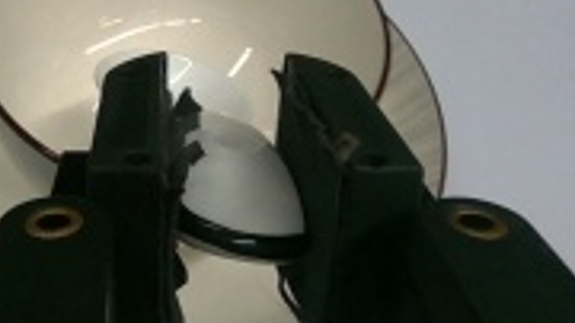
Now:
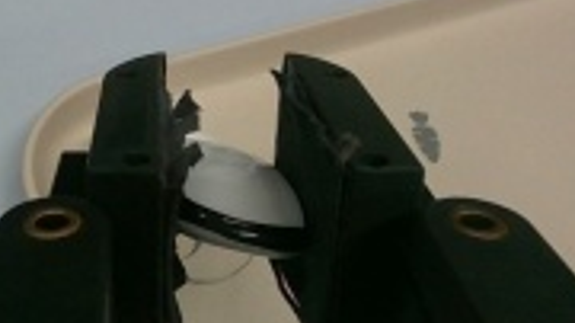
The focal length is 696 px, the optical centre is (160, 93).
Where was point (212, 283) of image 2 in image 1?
out of view
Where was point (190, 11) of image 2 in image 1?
out of view
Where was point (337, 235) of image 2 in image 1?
on the gripper
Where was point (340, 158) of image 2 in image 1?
on the gripper
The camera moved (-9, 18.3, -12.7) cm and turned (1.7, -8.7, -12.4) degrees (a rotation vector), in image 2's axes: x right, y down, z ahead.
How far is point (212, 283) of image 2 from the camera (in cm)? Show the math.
In image 1: out of view, so can't triangulate
Depth ≈ 18.1 cm
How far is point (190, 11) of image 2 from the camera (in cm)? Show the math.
In image 1: out of view, so can't triangulate
Depth ≈ 25.3 cm
